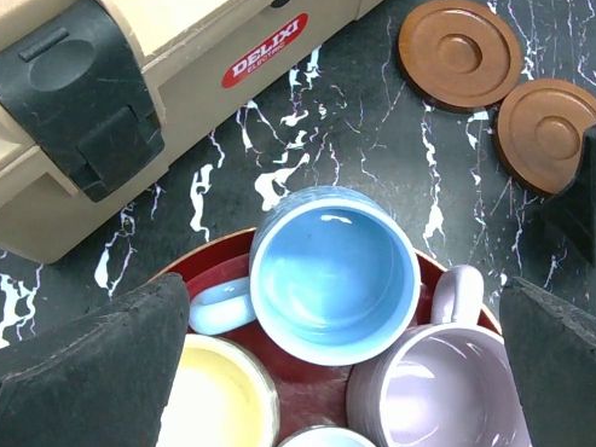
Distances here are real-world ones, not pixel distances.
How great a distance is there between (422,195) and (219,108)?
0.543ft

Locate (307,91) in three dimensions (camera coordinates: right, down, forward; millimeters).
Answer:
(9, -107, 425)

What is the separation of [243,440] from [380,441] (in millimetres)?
71

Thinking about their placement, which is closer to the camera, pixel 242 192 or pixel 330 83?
pixel 242 192

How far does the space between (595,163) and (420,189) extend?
136 millimetres

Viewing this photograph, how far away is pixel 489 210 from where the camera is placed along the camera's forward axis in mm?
402

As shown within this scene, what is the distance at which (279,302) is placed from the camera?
330mm

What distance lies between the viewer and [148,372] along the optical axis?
124mm

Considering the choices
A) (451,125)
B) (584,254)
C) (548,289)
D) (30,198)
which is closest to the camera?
(30,198)

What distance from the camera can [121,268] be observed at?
0.375m

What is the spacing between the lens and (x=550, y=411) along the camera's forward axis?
10.7cm

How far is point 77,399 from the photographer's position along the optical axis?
0.094 meters

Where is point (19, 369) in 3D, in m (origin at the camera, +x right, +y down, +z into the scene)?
(-0.043, 0.023, 0.085)

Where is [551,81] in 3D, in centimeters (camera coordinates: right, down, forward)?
(21.8, -12.2, 42.9)

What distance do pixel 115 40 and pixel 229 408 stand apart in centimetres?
18.5

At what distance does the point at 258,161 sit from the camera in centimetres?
40.5

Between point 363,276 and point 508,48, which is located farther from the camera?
point 508,48

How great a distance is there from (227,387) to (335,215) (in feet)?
0.375

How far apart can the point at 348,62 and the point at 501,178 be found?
159mm

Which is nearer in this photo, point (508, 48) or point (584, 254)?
point (584, 254)

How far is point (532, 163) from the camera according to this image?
406 mm

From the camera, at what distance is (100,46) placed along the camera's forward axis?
0.657 feet

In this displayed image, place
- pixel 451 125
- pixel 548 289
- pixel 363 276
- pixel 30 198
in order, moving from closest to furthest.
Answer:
pixel 30 198 → pixel 363 276 → pixel 548 289 → pixel 451 125
